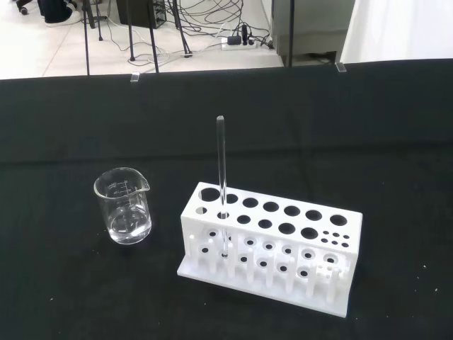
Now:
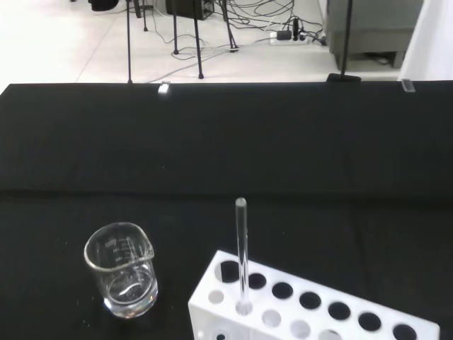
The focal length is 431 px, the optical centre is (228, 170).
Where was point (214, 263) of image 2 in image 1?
[197, 190]
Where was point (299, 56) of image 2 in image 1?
[249, 59]
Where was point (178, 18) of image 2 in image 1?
[132, 27]
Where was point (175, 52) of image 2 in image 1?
[132, 59]
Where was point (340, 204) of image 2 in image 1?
[290, 155]
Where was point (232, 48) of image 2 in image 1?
[186, 53]
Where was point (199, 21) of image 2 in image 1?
[153, 29]
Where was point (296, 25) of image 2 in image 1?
[244, 30]
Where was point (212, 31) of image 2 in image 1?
[166, 39]
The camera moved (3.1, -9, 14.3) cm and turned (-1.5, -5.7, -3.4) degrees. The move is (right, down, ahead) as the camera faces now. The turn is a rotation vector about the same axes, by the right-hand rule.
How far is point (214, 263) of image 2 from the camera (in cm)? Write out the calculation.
Same point in image 1: (197, 190)
Lens distortion: small
With the camera's turn undone = (197, 190) rotated by (1.5, 5.7, 3.4) degrees = (239, 178)
Shift in y = 178 - 263 = -85 px
Pixels from centre = 178 - 170 = 8 px
Depth = (focal length * move down - pixels from centre * move ahead) / shift = (431 * (-9) - 8 * 14.3) / (-85) = (-3879 - 114.4) / (-85) = -3993.4 / (-85) = 47.0 cm
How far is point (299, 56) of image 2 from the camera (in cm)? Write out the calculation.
Same point in image 1: (249, 59)
Lens distortion: small
With the camera's turn undone = (249, 59) rotated by (1.5, 5.7, 3.4) degrees = (300, 48)
Shift in y = 48 - 56 = -8 px, too small to triangulate
Depth ≈ 254.4 cm
